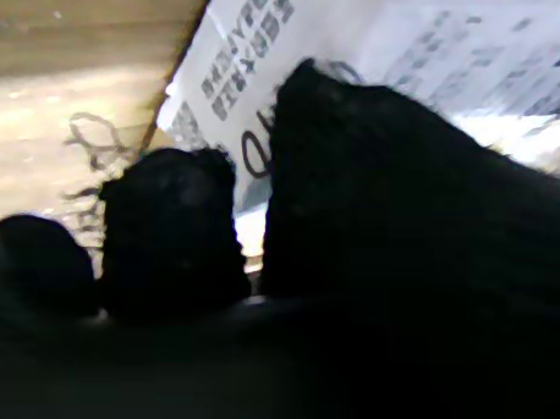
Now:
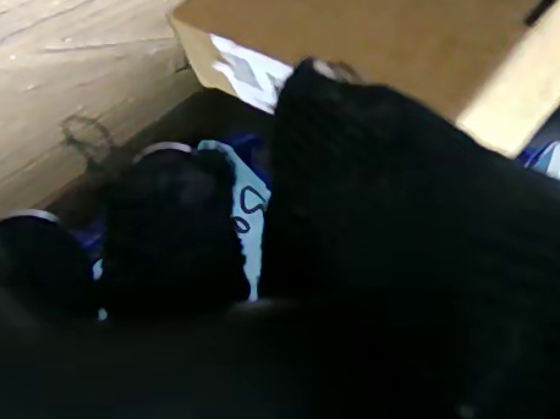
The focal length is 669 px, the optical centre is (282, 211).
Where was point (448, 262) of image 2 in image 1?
on the gripper
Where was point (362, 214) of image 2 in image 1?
on the gripper
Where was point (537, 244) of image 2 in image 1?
on the gripper
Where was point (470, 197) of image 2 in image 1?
on the gripper
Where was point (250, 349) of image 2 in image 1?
on the gripper
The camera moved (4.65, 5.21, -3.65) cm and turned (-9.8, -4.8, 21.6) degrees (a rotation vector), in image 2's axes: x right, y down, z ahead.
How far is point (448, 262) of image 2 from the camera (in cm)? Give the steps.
Match in image 1: it moves with the camera, so can't triangulate
Depth: about 7.7 cm
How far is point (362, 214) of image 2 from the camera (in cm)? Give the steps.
Match in image 1: it moves with the camera, so can't triangulate
Depth: about 8.7 cm
